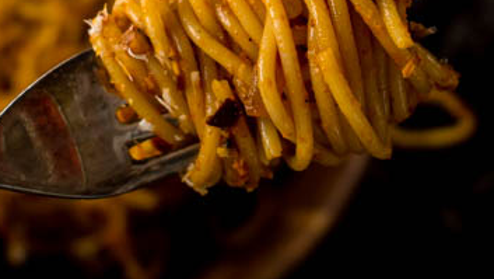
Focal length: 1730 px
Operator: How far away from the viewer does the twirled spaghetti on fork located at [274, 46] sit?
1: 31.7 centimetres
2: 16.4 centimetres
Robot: 1: 31.7 centimetres
